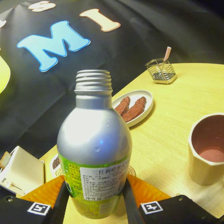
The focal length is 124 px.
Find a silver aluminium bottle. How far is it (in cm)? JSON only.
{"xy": [94, 136], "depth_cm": 8.0}
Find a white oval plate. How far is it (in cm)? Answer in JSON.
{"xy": [147, 108], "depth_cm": 34.9}
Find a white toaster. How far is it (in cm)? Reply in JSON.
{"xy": [21, 170], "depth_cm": 32.2}
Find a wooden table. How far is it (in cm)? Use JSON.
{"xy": [179, 110], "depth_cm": 29.5}
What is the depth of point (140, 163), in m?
0.252
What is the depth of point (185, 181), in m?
0.160
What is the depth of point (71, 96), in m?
0.620
